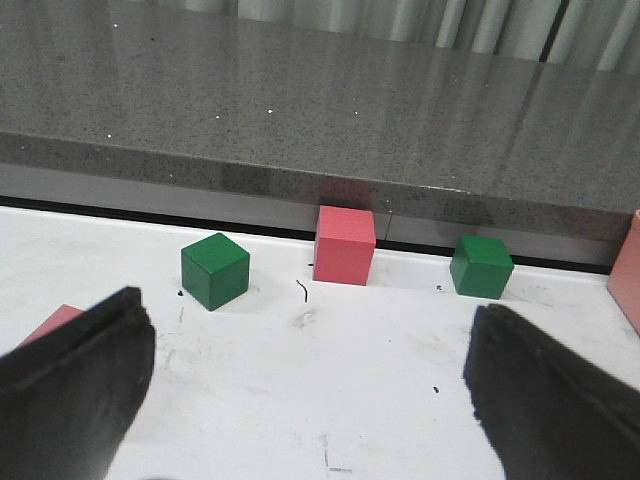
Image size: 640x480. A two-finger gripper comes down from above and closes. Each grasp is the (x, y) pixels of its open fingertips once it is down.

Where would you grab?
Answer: [[439, 261], [519, 283]]

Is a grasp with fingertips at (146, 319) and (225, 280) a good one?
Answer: No

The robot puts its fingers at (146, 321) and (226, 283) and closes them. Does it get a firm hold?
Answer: No

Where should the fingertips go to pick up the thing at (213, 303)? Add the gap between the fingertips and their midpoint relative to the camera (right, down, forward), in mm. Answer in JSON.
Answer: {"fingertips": [[174, 275], [255, 271]], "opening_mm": 79, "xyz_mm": [-106, 56, 494]}

